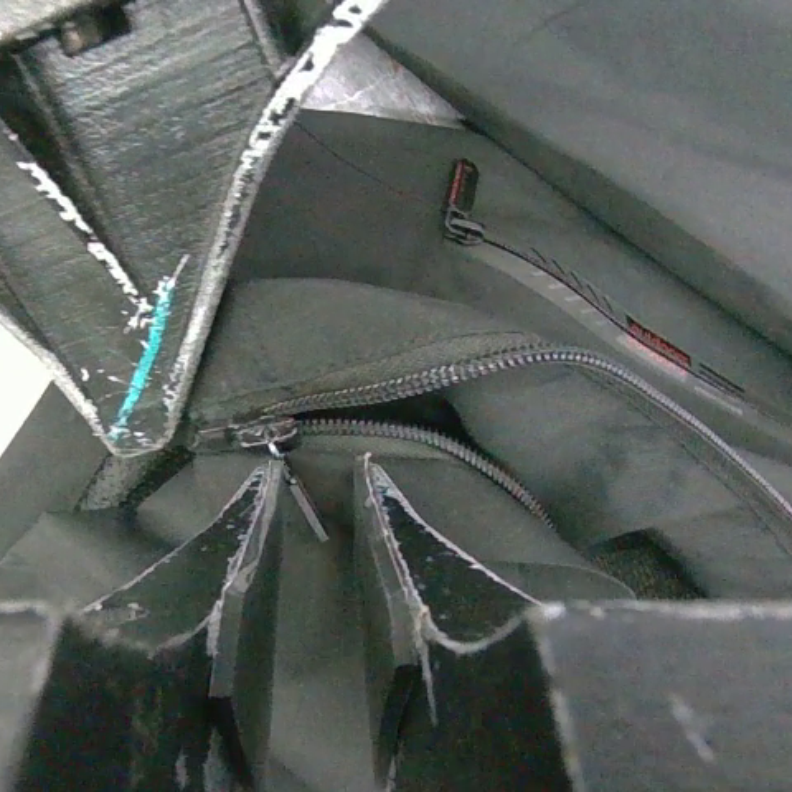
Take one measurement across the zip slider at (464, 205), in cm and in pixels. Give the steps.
True span ≈ 2.9 cm
Edge pixels: (464, 159), (464, 245)
Span in pixels = 245 - 159 = 86 px
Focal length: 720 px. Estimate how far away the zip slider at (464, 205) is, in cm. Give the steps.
Depth = focal length × true span / span in pixels = 720 × 2.9 / 86 = 24.3 cm
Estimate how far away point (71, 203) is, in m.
0.112
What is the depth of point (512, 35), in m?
0.239
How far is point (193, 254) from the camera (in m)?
0.119
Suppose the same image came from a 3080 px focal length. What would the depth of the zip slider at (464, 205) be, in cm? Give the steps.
Depth = focal length × true span / span in pixels = 3080 × 2.9 / 86 = 103.9 cm
